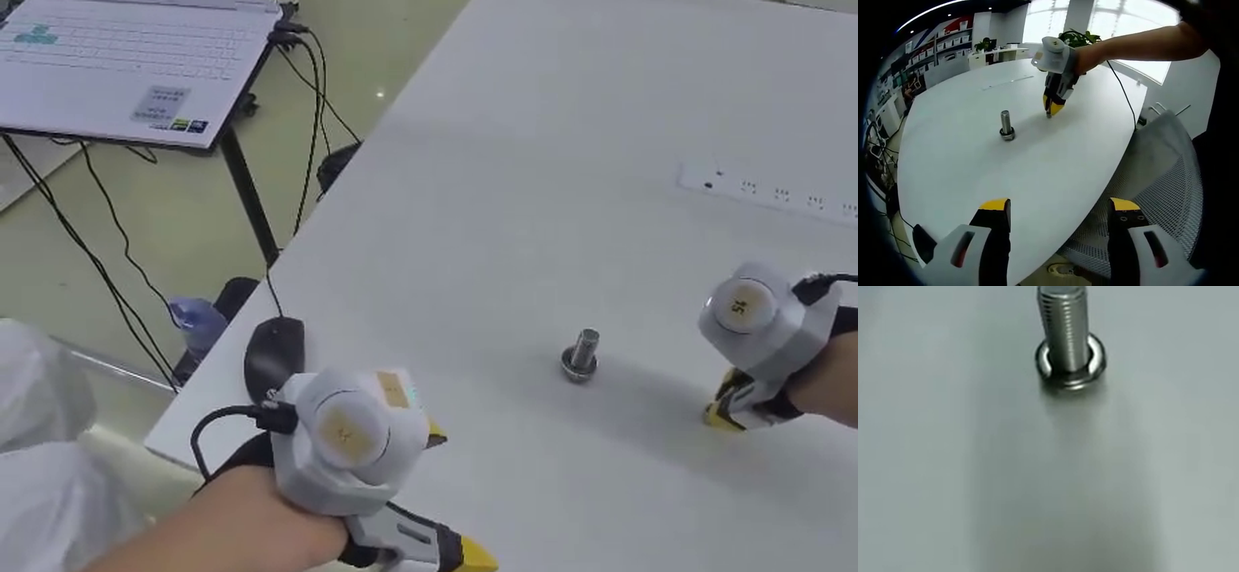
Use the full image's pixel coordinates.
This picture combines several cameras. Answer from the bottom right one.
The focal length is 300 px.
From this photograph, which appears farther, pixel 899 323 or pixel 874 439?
pixel 899 323

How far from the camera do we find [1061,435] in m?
0.153

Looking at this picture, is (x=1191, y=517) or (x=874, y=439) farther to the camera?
(x=874, y=439)

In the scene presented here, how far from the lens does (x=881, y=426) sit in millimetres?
177

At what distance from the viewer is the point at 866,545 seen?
0.148 m

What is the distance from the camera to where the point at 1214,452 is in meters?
0.138

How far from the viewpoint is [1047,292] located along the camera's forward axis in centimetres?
10.6

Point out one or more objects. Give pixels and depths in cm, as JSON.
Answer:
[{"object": "washer", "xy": [1069, 371], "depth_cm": 14.5}, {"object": "large bolt", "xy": [1067, 315], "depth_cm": 11.1}]

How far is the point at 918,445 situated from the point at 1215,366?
17.9 centimetres

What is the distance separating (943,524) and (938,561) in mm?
19

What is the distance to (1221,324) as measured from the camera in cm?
17.0

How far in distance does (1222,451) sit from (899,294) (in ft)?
0.929

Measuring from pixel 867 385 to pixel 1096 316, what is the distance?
0.166 m

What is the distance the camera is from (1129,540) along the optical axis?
12.8cm

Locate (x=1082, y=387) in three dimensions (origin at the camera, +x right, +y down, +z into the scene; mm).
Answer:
(16, -21, 148)

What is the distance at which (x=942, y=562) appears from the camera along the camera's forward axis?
0.138 meters

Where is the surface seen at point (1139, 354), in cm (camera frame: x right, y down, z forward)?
(5.0, -4.5, 16.6)
